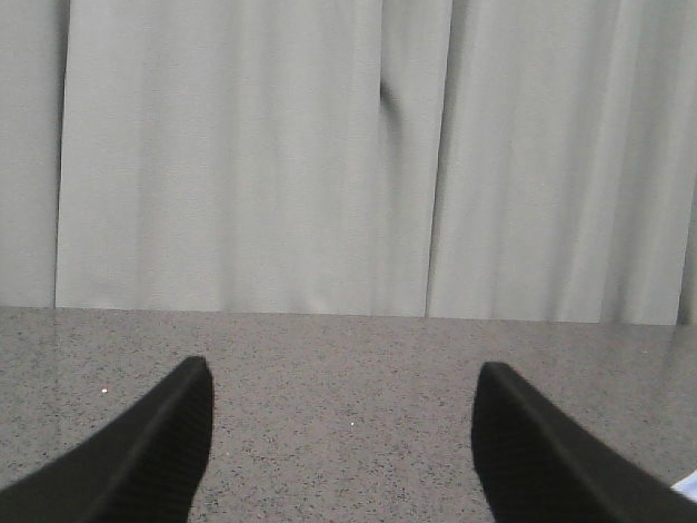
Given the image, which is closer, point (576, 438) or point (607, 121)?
point (576, 438)

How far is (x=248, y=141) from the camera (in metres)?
0.596

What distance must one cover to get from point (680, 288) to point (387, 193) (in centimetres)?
49.7

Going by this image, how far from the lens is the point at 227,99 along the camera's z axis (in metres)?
0.577

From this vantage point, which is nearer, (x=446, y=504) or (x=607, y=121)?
(x=446, y=504)

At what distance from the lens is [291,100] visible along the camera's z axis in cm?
60.1

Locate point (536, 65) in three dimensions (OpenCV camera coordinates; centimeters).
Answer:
(23.4, -24.4, 67.8)

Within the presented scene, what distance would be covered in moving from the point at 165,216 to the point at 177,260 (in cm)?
5.2

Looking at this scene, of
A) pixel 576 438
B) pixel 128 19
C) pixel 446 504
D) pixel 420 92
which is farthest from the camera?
pixel 420 92

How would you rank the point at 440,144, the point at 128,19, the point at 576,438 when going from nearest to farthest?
the point at 576,438 → the point at 128,19 → the point at 440,144

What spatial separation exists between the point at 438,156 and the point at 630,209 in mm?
304

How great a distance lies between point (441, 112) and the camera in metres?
0.654

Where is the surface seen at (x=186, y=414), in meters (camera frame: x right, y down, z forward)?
(-0.028, 0.026, 0.095)

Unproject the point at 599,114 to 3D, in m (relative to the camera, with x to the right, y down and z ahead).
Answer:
(0.330, -0.194, 0.719)

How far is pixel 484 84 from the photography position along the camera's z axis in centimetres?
67.5

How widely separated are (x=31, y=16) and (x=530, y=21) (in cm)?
54.9

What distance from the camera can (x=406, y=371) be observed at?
1.832 ft

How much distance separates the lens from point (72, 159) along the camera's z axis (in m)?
0.556

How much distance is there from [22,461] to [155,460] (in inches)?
13.74

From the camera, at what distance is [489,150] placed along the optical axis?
69.6 centimetres

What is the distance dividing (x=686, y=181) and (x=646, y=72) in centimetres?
16.7

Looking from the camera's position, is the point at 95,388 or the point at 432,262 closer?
the point at 95,388

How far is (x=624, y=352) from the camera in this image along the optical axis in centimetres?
68.1
